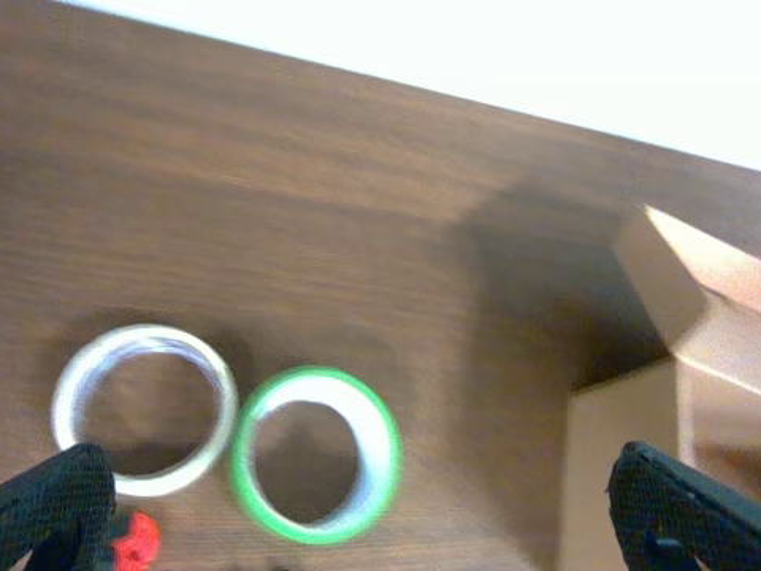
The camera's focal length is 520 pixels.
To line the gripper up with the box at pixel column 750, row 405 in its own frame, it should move 254 mm right and 146 mm down.
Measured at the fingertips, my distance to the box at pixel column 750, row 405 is 354 mm.
